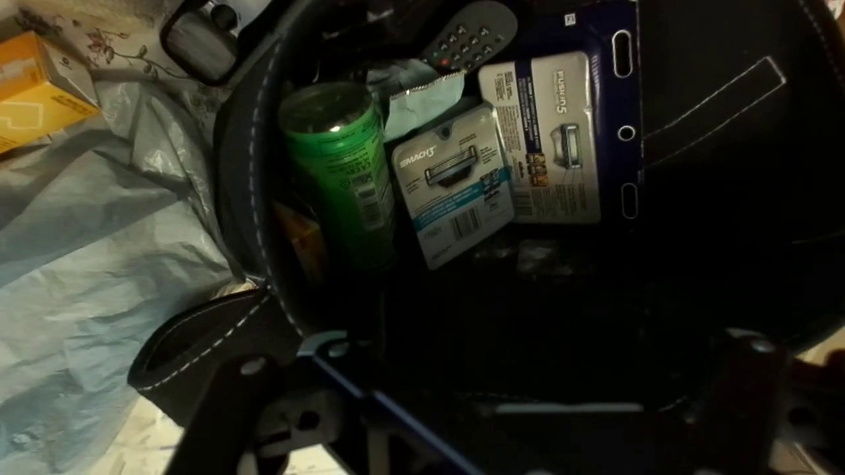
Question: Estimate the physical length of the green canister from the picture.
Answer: About 15.4 centimetres, I think.

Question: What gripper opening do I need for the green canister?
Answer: 6.6 centimetres wide.

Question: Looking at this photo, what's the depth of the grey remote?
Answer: About 35.5 centimetres from the camera.

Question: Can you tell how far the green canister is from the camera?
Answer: It's about 33.8 centimetres away.

